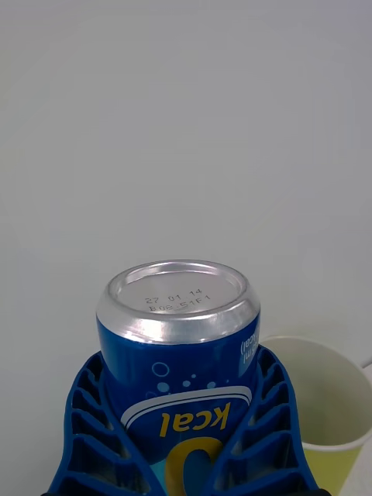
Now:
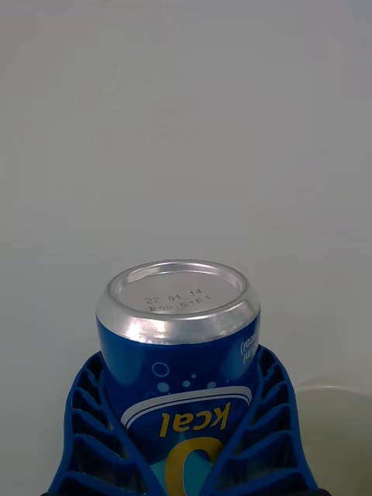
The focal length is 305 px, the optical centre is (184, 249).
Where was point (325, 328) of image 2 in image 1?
[286, 297]
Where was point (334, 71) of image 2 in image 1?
[288, 146]
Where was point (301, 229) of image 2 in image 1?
[268, 240]
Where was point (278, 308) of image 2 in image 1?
[255, 286]
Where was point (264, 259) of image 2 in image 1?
[246, 258]
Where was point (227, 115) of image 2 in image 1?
[224, 181]
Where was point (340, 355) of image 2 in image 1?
[297, 313]
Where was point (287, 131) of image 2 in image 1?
[259, 185]
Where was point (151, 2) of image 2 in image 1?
[183, 128]
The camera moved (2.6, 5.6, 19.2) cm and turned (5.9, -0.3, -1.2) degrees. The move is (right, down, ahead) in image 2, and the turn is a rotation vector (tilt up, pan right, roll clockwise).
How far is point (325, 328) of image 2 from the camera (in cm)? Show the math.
In image 1: (286, 297)
Lens distortion: small
Without the rotation = (286, 297) rotated by (-5.9, 0.3, 1.2) degrees = (289, 332)
Shift in x = 289 - 325 = -36 px
Pixels from centre = 289 - 184 = 105 px
Depth = (focal length · move right - pixels from centre · move ahead) / shift = (305 · 2.6 - 105 · 19.2) / (-36) = (793 - 2016) / (-36) = -1223 / (-36) = 34.0 cm
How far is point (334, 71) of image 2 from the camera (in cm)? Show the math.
In image 1: (288, 146)
Lens distortion: small
Without the rotation = (288, 146) rotated by (-5.9, 0.3, 1.2) degrees = (289, 182)
Shift in y = 182 - 71 = 111 px
Pixels from centre = 182 - 249 = -67 px
Depth = (focal length · move down - pixels from centre · move ahead) / shift = (305 · 5.6 - (-67) · 19.2) / 111 = (1708 - (-1286.4)) / 111 = 2994.4 / 111 = 27.0 cm
